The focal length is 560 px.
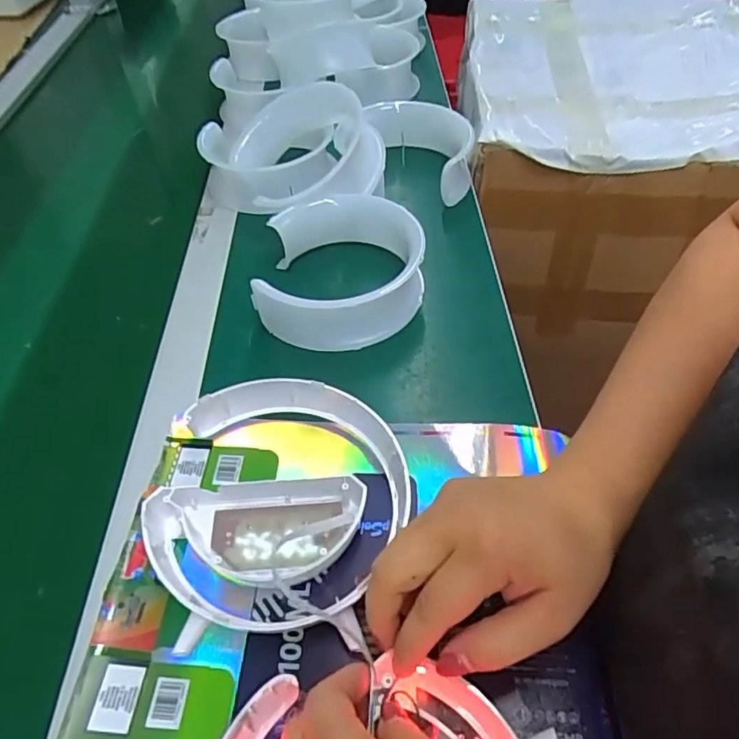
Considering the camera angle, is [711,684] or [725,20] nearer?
[711,684]

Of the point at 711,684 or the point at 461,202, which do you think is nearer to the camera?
the point at 711,684

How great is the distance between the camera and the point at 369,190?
0.516 m

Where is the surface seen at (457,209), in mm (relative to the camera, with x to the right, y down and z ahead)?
(90, -163, 567)

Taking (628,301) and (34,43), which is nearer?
(628,301)

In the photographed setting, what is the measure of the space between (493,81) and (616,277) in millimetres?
279

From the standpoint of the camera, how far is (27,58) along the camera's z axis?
92.4cm

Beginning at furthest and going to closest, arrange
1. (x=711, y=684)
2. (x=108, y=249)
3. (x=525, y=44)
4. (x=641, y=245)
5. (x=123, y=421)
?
1. (x=525, y=44)
2. (x=641, y=245)
3. (x=108, y=249)
4. (x=123, y=421)
5. (x=711, y=684)

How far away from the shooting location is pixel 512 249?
2.091ft

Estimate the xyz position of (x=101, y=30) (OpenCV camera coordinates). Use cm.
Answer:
(-50.1, -63.3, 103.7)

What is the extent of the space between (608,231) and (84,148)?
891 millimetres

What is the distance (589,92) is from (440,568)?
1.979 feet

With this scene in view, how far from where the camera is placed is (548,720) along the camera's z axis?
283 millimetres

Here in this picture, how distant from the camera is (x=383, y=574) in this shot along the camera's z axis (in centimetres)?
27.1

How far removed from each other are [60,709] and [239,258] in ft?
1.199

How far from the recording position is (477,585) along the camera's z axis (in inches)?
10.08

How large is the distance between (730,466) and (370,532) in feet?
0.680

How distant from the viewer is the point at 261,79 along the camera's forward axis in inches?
31.35

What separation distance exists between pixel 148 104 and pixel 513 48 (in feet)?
5.200

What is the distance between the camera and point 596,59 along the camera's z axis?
0.678 meters

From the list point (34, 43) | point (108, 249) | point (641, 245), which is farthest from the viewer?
point (34, 43)

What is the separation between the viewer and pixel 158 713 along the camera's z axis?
11.62 inches

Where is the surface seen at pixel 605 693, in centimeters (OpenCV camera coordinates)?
(12.0, 16.4, 28.8)
